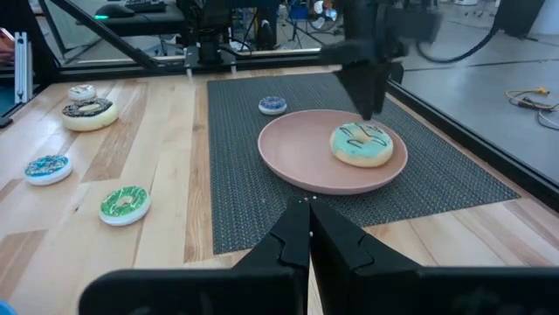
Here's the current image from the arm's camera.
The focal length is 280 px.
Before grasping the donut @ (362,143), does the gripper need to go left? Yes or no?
No.

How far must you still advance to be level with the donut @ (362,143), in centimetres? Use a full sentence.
Along the gripper's pointing direction, the donut @ (362,143) lies ahead of the fingertips by 25.1 centimetres.

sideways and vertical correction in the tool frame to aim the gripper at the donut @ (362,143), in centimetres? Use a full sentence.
Aligning the claw with the donut @ (362,143) in the end effector's frame takes 9.4 centimetres right and 5.3 centimetres down.

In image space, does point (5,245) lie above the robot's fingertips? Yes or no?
No.

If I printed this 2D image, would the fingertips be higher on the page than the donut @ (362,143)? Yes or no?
No.

